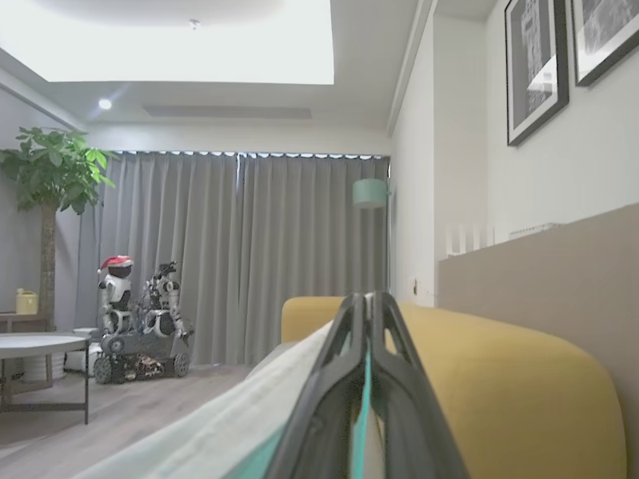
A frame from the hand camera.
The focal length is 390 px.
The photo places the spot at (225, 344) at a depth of three hundred eighty-eight centimetres.
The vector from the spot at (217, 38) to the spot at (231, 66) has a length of twenty-one centimetres.
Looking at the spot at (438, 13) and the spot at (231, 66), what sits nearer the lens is the spot at (438, 13).
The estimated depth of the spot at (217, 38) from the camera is two hundred ninety-three centimetres.
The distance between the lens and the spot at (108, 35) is two hundred ninety-eight centimetres.
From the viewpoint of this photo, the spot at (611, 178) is one hundred one centimetres away.
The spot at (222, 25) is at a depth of two hundred eighty centimetres.
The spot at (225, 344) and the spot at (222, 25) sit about two hundred sixty-nine centimetres from each other.
